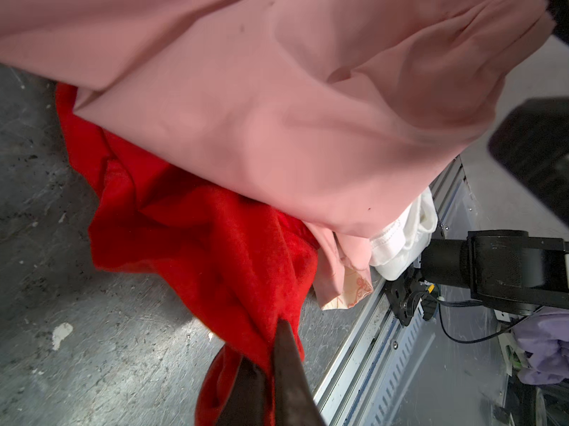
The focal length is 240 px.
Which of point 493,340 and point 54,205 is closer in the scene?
point 54,205

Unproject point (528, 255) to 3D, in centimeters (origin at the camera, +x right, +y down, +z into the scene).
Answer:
(26.3, 4.2, 27.5)

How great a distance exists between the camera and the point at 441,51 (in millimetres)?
115

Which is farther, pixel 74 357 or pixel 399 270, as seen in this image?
pixel 399 270

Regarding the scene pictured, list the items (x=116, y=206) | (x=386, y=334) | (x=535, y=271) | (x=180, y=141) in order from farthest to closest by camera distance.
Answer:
(x=386, y=334)
(x=535, y=271)
(x=116, y=206)
(x=180, y=141)

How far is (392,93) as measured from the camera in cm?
12.0

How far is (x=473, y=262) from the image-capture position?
12.63 inches

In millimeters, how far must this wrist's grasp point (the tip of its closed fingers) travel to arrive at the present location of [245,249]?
34

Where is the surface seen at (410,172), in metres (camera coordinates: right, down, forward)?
(0.071, -0.022, 0.139)

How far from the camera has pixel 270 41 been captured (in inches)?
3.50

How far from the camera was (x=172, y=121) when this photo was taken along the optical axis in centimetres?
9.9

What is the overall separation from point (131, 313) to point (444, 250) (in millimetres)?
379

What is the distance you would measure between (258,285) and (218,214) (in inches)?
1.37

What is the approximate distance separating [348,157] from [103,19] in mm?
119

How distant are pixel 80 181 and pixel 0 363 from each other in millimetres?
94

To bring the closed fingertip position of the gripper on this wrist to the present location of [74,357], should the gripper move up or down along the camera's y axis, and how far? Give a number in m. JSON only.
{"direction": "down", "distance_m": 0.031}

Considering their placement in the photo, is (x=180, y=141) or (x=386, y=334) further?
(x=386, y=334)

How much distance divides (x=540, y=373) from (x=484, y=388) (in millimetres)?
212

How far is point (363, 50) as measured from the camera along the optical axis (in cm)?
11.8

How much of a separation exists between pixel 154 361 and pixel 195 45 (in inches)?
7.02

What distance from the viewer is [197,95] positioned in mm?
94

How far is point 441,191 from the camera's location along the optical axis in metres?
0.483

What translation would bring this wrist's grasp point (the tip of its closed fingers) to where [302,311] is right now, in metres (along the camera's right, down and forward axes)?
(0.023, 0.045, 0.149)

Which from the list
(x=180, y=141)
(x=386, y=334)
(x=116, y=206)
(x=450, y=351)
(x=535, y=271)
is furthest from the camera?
(x=450, y=351)

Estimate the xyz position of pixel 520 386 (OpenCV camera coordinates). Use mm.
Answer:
(642, 443, 714)

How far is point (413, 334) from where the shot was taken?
0.378m

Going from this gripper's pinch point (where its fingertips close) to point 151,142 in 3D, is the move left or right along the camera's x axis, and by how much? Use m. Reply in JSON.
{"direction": "left", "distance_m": 0.055}
